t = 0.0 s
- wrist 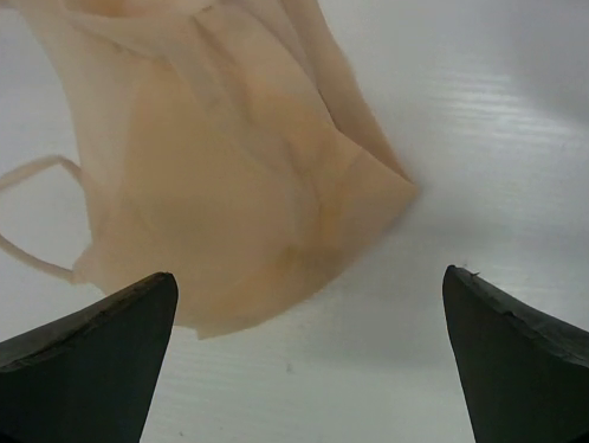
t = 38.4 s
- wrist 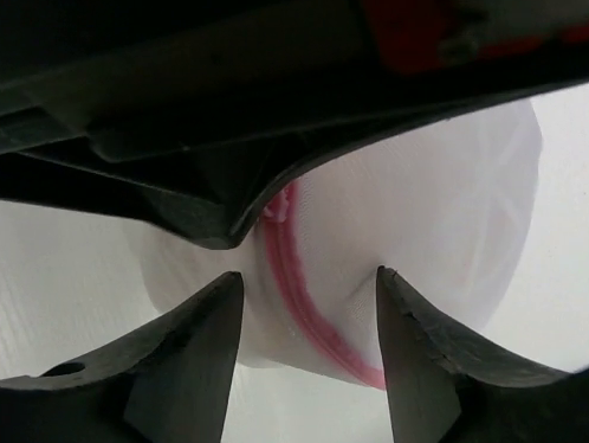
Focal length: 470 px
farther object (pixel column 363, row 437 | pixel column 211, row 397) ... pixel column 363, row 437
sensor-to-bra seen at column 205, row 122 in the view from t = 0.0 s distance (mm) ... 212
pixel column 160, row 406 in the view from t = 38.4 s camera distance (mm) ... 66
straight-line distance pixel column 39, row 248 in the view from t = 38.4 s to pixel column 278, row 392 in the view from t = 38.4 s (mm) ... 171
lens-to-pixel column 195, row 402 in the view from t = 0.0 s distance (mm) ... 268
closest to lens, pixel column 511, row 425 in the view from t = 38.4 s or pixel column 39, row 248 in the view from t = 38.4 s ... pixel column 511, row 425 in the view from t = 38.4 s
